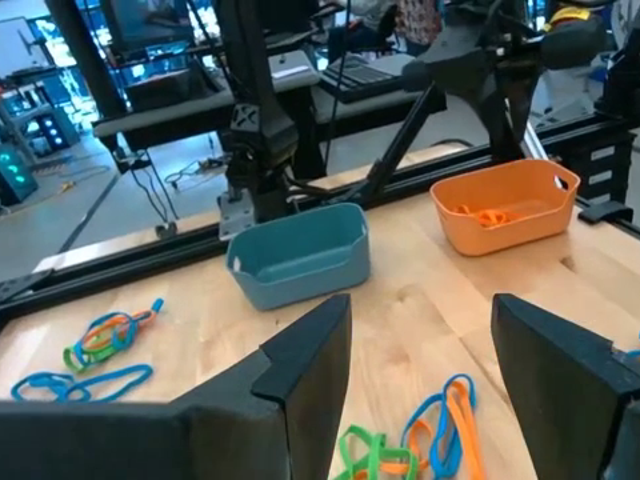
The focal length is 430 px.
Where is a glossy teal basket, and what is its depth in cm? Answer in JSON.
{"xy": [298, 258], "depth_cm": 53.0}
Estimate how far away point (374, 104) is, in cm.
92.3
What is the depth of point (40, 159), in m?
4.548
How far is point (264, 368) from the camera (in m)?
0.067
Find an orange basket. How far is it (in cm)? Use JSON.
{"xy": [506, 204], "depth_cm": 55.1}
